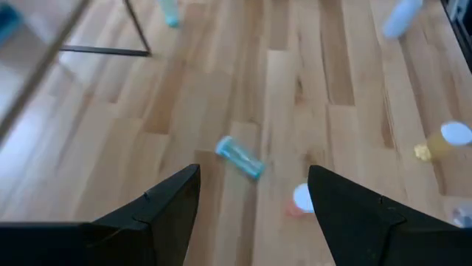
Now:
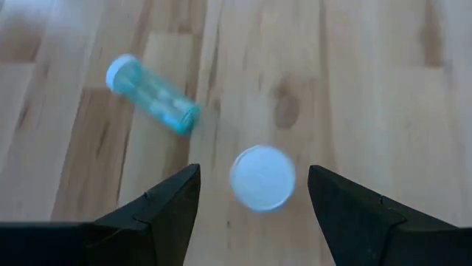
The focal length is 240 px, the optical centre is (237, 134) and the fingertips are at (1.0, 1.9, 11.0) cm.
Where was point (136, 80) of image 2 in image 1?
[231, 149]
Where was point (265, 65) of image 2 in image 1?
[297, 142]
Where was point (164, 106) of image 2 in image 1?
[245, 163]
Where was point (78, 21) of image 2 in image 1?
[191, 112]
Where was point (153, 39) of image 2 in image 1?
[234, 124]
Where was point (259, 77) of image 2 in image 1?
[295, 149]
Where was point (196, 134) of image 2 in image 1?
[261, 179]
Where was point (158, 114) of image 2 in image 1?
[241, 167]
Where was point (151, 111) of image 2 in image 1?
[237, 166]
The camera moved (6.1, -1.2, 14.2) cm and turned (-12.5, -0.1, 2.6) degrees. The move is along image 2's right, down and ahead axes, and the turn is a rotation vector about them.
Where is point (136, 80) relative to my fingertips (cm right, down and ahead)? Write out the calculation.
Same point in image 1: (231, 149)
Lens distortion: small
Corrected for the turn = (231, 149) rotated by (12.5, 0.1, -2.6) degrees = (231, 97)
Parallax in x = 231 - 136 = 95 px
Pixels from centre = 231 - 237 = -6 px
Depth = (focal length * move right - pixels from centre * move ahead) / parallax = (240 * 6.1 - (-6) * 14.2) / 95 = (1464 - (-85.2)) / 95 = 1549.2 / 95 = 16.3 cm
Right of the camera = (x - centre x) * depth / focal length = (136 - 237) * 16.3 / 240 = -6.9 cm
Down from the camera = (y - centre y) * depth / focal length = (80 - 134) * 16.3 / 240 = -3.7 cm
From the fingertips = (right, down, depth) - fingertips = (-6.9, -3.7, 16.3) - (1.0, 1.9, 11.0) = (-7.9, -5.6, 5.3) cm
Would closing now pinch that exact spot? no
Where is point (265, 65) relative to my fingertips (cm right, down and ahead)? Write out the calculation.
Same point in image 1: (297, 142)
Lens distortion: small
Corrected for the turn = (297, 142) rotated by (12.5, 0.1, -2.6) degrees = (298, 86)
Parallax in x = 298 - 265 = 33 px
Pixels from centre = 298 - 237 = 61 px
Depth = (focal length * move right - pixels from centre * move ahead) / parallax = (240 * 6.1 - 61 * 14.2) / 33 = (1464 - 866.2) / 33 = 597.8 / 33 = 18.1 cm
Right of the camera = (x - centre x) * depth / focal length = (265 - 237) * 18.1 / 240 = 2.1 cm
Down from the camera = (y - centre y) * depth / focal length = (65 - 134) * 18.1 / 240 = -5.2 cm
From the fingertips = (right, down, depth) - fingertips = (2.1, -5.2, 18.1) - (1.0, 1.9, 11.0) = (1.1, -7.1, 7.1) cm
Would closing now pinch that exact spot? no
